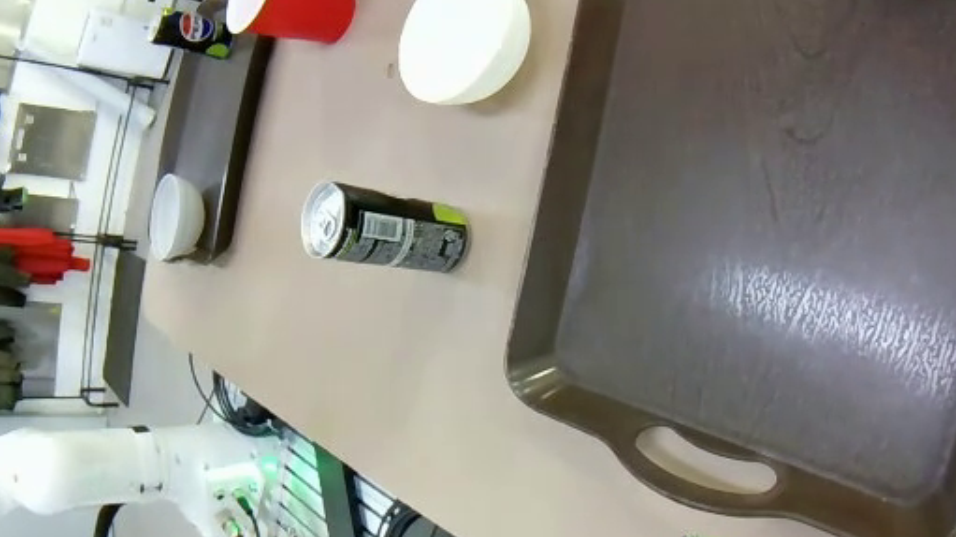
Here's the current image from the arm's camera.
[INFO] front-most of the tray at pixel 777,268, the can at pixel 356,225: tray
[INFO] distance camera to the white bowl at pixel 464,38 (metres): 0.437
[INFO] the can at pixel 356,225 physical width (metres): 0.046
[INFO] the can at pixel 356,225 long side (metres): 0.120
